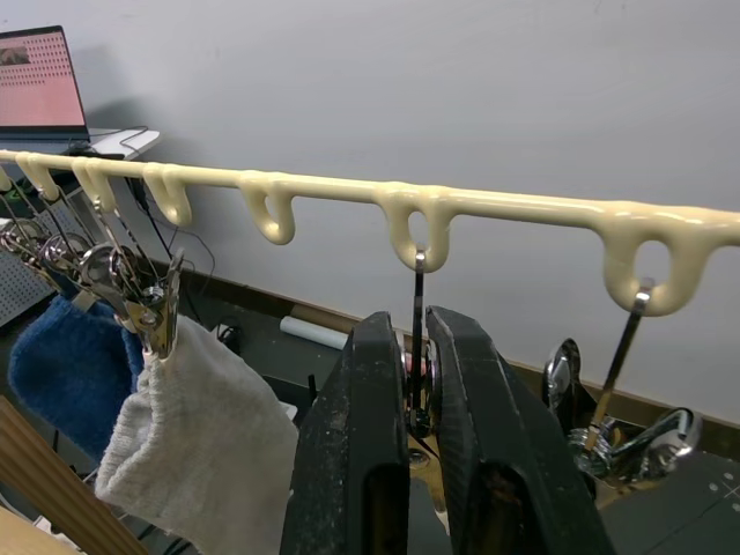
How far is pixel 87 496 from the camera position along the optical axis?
1.688 ft

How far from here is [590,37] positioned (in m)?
0.611

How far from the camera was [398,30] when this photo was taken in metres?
0.720

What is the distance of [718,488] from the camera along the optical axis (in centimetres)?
84.3

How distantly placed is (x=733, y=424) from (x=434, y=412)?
1.041 meters

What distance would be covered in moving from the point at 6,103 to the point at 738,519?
1.779 metres

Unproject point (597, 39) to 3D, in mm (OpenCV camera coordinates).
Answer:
(311, -324, 609)

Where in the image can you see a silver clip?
(417, 278)

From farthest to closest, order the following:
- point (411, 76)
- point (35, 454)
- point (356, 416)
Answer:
1. point (411, 76)
2. point (35, 454)
3. point (356, 416)

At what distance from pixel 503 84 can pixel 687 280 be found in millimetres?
690

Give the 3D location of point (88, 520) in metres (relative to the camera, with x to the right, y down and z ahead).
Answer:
(-0.331, 0.288, 0.517)

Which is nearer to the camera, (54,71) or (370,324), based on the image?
(370,324)

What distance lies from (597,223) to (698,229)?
0.018 m

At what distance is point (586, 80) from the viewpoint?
64.2 centimetres

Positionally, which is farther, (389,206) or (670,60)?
(670,60)

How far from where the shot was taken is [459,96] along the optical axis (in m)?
0.736

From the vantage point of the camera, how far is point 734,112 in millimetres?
585

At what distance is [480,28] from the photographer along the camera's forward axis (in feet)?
2.184
